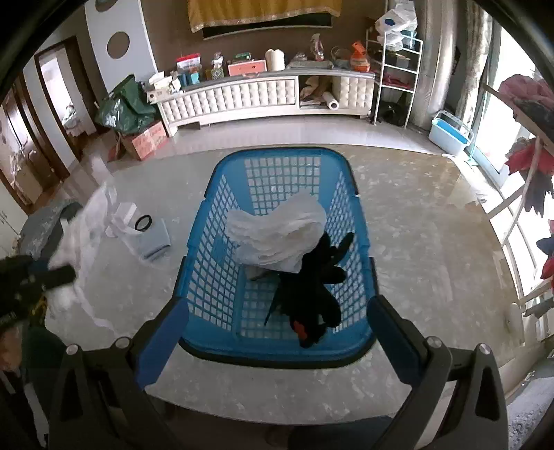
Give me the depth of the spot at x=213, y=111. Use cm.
about 137.3 cm

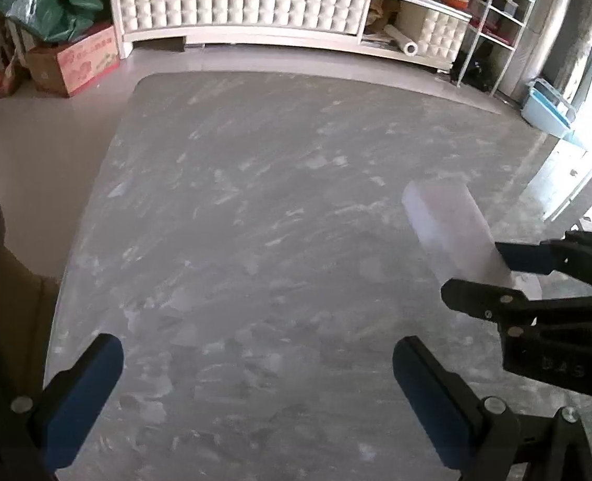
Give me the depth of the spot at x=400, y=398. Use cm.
about 15.5 cm

